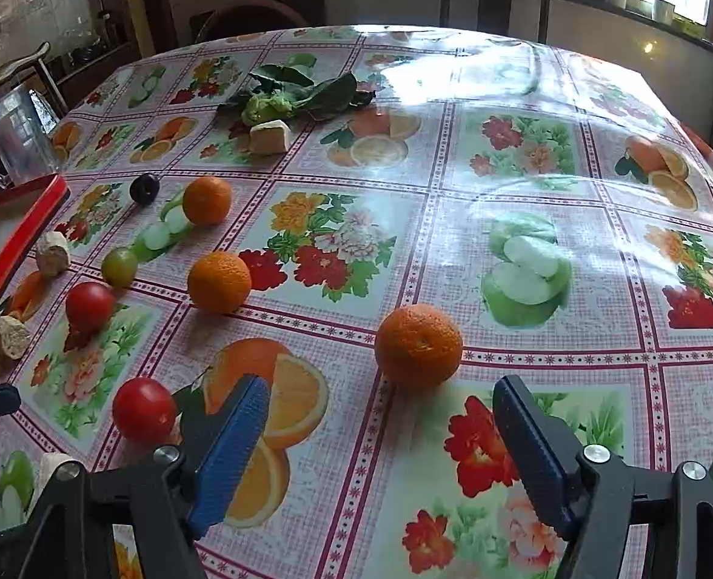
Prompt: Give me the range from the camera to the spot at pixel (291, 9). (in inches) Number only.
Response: 52.0

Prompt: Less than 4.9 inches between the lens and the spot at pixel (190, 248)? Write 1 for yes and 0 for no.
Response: 0

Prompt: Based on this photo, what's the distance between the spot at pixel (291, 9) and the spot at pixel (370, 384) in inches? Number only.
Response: 69.7

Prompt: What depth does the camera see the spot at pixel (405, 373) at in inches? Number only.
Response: 5.6

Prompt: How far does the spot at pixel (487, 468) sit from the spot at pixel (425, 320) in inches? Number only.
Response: 2.6

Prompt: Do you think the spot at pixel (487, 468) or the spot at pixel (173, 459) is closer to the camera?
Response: spot at pixel (173, 459)

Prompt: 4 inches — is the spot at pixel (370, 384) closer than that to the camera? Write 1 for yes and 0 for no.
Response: 0

